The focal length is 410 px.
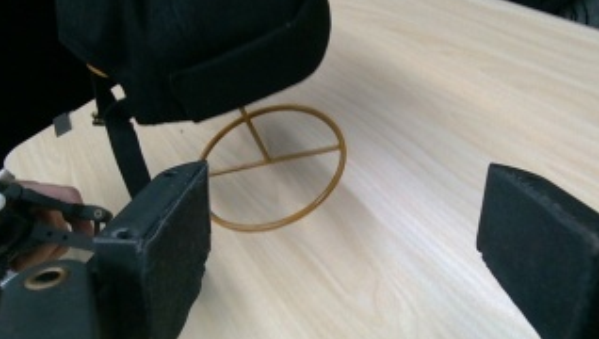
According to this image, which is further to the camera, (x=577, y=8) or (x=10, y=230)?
(x=577, y=8)

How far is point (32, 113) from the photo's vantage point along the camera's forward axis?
113.0cm

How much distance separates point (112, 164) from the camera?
0.481m

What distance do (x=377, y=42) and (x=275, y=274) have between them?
11.98 inches

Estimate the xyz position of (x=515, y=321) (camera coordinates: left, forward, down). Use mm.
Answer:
(-142, 270, 100)

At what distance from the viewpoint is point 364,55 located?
48.1cm

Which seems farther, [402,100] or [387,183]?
[402,100]

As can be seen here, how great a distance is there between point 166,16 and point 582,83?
1.208 feet

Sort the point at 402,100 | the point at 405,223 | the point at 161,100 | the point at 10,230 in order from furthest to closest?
the point at 402,100 → the point at 405,223 → the point at 10,230 → the point at 161,100

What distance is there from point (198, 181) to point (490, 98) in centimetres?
37.1

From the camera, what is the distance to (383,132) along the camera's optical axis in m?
0.400

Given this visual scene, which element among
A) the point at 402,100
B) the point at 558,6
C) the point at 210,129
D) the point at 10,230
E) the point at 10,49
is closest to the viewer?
the point at 10,230

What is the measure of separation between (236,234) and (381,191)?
0.136 metres

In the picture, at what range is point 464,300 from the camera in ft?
0.940

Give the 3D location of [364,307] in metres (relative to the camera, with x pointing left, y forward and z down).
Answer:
(-0.048, 0.303, 0.101)

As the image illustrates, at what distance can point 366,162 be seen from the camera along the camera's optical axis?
0.383 m

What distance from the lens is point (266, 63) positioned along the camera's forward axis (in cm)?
21.7

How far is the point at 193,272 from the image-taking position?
0.087 m

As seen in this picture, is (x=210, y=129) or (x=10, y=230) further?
(x=210, y=129)

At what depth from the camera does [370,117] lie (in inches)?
16.39

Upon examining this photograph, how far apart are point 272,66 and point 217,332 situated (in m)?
0.215

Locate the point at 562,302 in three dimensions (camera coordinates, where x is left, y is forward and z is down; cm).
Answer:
(-4.6, 7.2, 2.4)

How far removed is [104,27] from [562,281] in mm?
232
